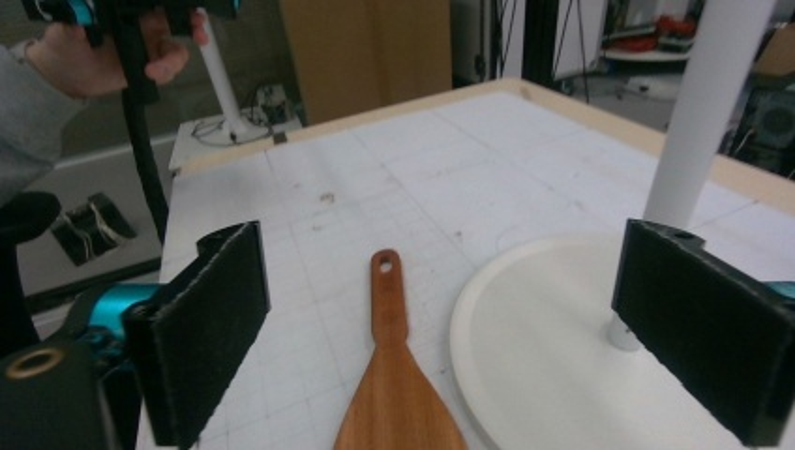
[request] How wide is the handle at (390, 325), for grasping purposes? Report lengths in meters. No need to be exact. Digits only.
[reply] 0.02
